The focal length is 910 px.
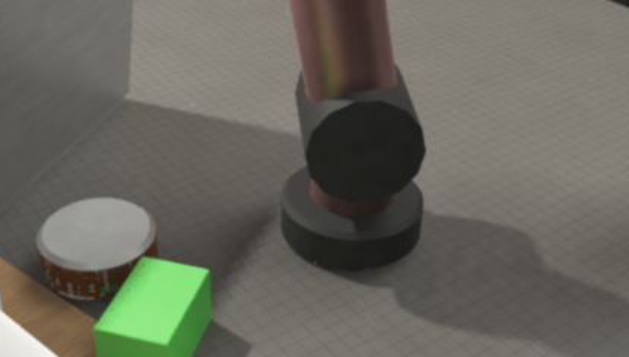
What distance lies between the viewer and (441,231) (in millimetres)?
719

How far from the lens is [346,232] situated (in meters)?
0.655

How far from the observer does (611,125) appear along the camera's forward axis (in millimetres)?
866

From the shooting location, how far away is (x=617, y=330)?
63.1 cm

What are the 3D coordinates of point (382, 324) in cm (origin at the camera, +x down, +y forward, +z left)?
(10.0, 62.7, -4.7)

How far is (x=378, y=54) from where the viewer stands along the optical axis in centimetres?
60.8

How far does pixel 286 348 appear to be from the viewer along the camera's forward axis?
0.604 m

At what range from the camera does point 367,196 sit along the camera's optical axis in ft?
2.117

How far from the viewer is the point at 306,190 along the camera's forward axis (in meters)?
0.697
